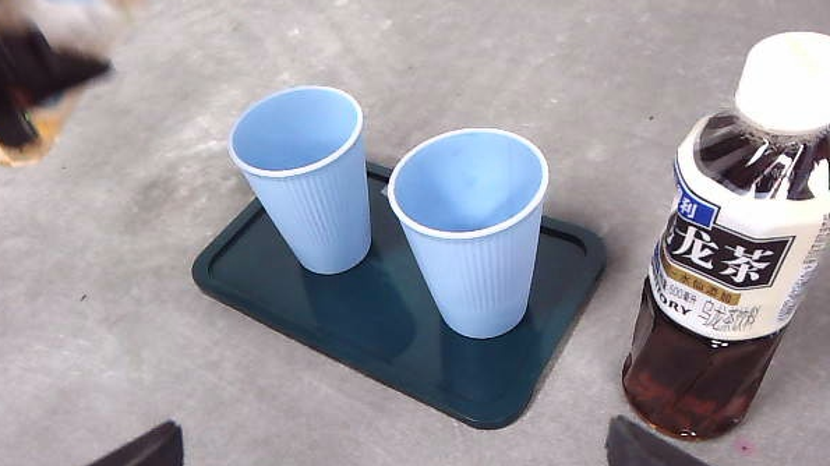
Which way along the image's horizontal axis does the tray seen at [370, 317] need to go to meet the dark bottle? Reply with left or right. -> Right.
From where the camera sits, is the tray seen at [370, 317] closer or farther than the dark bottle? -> Farther.
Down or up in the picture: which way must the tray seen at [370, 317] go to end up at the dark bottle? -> Up.
